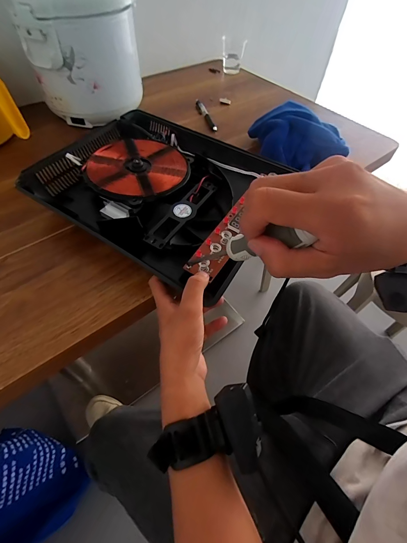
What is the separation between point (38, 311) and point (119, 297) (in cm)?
9.5

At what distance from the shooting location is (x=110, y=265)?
0.377 m

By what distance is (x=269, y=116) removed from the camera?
53.2 centimetres

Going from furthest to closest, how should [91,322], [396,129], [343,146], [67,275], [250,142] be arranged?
1. [396,129]
2. [250,142]
3. [343,146]
4. [67,275]
5. [91,322]

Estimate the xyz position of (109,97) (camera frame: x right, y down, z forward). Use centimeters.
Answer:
(-18.5, -34.1, 54.6)

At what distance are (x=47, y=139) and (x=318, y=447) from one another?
706 mm

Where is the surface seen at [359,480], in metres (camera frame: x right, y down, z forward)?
(0.185, 0.247, 0.329)

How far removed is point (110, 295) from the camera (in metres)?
0.350

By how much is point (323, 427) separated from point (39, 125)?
0.751 metres

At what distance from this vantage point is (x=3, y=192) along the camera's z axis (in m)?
0.455

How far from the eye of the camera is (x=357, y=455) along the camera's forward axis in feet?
1.152

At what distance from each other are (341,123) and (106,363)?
101.4cm

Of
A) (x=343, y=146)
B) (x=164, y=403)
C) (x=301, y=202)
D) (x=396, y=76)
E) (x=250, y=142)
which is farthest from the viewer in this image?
(x=396, y=76)

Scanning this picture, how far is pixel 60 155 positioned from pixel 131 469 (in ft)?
1.607

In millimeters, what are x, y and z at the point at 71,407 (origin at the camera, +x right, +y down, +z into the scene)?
(-451, 463, 949)

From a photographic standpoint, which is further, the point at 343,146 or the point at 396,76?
the point at 396,76

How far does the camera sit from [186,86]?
748 millimetres

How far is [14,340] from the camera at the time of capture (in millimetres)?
312

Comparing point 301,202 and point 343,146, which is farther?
point 343,146

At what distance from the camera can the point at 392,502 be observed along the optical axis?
0.259 metres

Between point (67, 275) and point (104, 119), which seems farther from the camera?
point (104, 119)

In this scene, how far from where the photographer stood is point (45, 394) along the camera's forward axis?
0.928m

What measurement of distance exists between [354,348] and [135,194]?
0.456m
